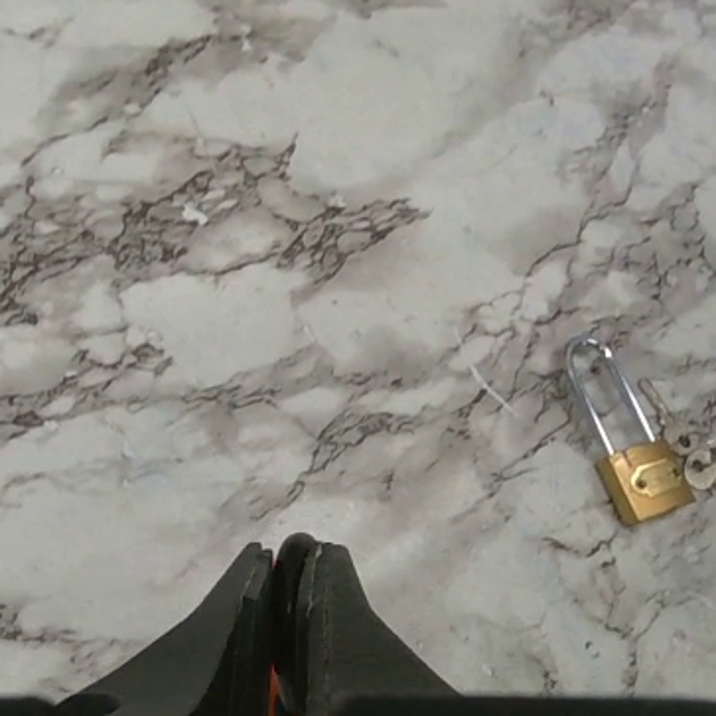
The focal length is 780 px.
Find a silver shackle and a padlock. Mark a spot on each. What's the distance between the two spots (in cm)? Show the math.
Silver shackle: pixel (582, 342), depth ≈ 29.3 cm
Padlock: pixel (644, 476), depth ≈ 27.5 cm
Offset in the image plane ≈ 5.3 cm
Depth offset = 29.3 - 27.5 = 1.8 cm
Straight-line distance = √(offset in the image plane² + depth offset²) = √(5.3² + 1.8²) = 5.6 cm
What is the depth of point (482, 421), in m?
0.273
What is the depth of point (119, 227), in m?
0.253
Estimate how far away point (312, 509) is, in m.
0.241
